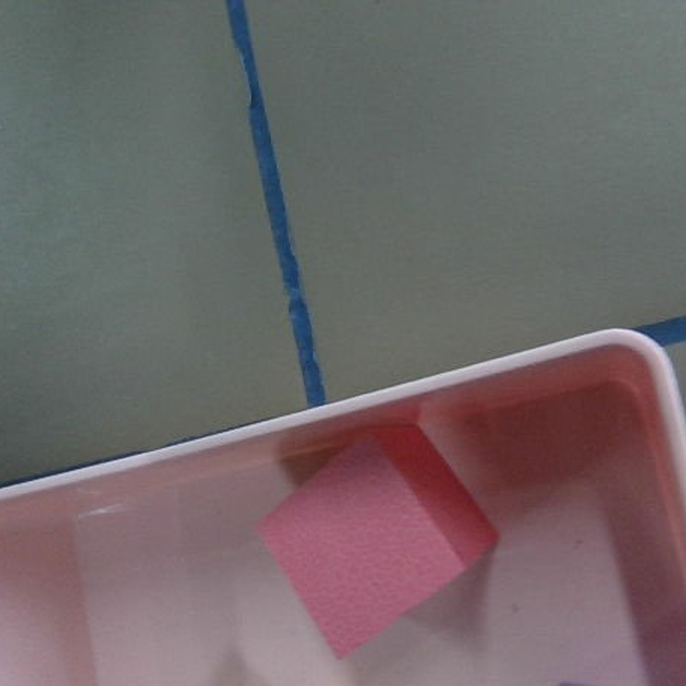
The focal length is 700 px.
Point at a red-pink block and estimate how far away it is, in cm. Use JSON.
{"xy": [382, 527], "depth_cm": 25.2}
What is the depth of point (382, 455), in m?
0.254
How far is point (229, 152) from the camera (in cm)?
35.9
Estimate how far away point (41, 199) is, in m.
0.403
